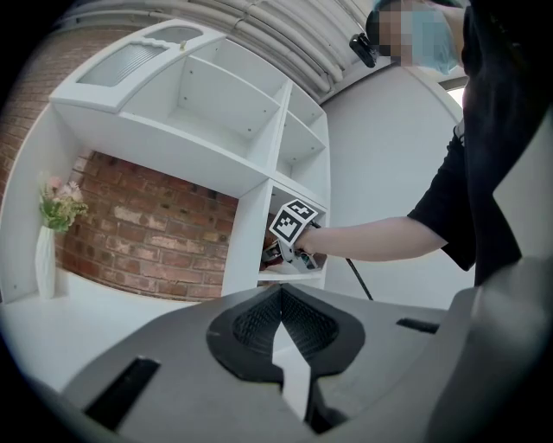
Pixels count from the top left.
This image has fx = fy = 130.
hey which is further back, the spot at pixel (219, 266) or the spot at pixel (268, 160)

the spot at pixel (219, 266)

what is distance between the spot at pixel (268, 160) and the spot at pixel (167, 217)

approximately 0.436 meters

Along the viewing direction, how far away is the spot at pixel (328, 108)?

approximately 1.157 meters

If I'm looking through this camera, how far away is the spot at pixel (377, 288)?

approximately 0.520 meters

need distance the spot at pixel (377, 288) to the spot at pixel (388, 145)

approximately 0.844 meters

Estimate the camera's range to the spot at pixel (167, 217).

approximately 0.415 meters

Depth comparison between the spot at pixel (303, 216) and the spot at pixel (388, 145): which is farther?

the spot at pixel (388, 145)

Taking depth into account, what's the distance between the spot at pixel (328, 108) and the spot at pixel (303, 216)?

approximately 1.622 meters

